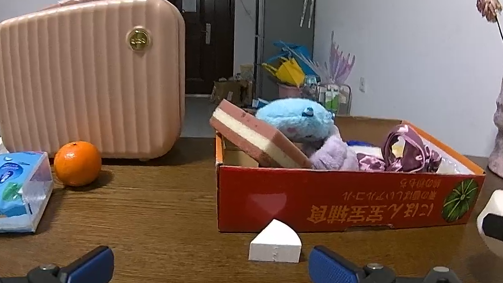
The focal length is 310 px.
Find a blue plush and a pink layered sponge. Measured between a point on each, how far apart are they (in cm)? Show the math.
Blue plush: pixel (301, 120), depth ≈ 30.1 cm
Pink layered sponge: pixel (258, 138), depth ≈ 26.8 cm
Gap in the image plane ≈ 5.5 cm
Depth gap = 30.1 − 26.8 = 3.3 cm
Straight-line distance = √(gap in the image plane² + depth gap²) = √(5.5² + 3.3²) = 6.4 cm
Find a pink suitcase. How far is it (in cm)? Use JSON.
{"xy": [91, 68], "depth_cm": 37.5}
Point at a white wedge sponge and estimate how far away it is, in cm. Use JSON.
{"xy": [276, 243], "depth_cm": 25.0}
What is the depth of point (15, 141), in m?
0.42
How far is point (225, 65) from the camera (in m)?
4.58
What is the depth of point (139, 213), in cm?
32.5
